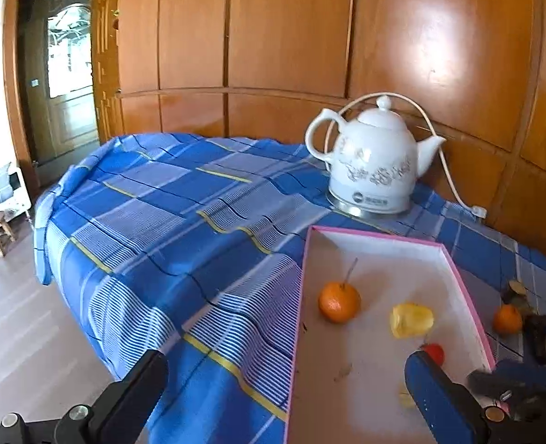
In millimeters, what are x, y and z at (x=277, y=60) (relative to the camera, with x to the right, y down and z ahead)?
(7, -429, 662)

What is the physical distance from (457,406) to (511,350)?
0.963 feet

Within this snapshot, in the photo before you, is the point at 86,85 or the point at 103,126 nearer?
the point at 103,126

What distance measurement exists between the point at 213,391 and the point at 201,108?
0.894 meters

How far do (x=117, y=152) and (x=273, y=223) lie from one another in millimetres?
592

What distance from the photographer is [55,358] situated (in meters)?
0.755

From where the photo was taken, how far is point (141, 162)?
69.7cm

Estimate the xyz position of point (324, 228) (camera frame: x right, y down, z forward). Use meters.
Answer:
(0.066, 0.008, 0.364)

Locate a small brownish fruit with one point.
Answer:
[405, 400]

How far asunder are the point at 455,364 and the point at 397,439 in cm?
10.4

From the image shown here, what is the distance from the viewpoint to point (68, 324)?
90.6 centimetres

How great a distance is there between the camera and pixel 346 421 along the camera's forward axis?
174 mm

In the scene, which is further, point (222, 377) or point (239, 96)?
point (239, 96)

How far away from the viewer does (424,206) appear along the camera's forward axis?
1.682 ft

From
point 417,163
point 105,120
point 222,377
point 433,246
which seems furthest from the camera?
point 105,120

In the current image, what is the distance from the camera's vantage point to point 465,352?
0.725ft

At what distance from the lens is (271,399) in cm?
19.5

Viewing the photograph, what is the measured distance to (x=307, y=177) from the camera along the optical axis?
0.561 m
